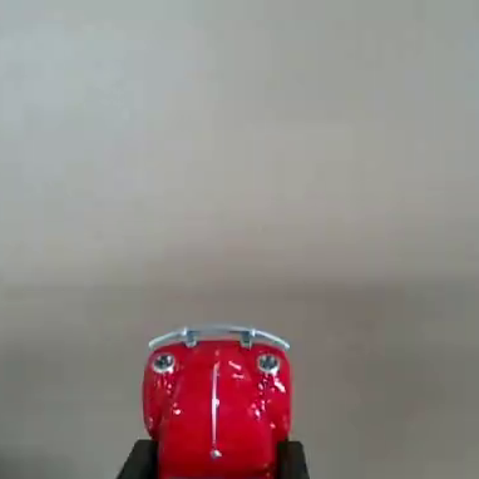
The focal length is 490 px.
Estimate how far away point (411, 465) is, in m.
0.341
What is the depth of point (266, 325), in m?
0.311
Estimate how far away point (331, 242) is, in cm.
29.9
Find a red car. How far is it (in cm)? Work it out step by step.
Position in the image: (217, 381)
Edges: (158, 463), (276, 463)
Span in the image = 276 - 158 = 118 px
Real span ≈ 3.1 cm
Distance = focal length · real span / span in the image = 490 · 3.1 / 118 = 12.9 cm
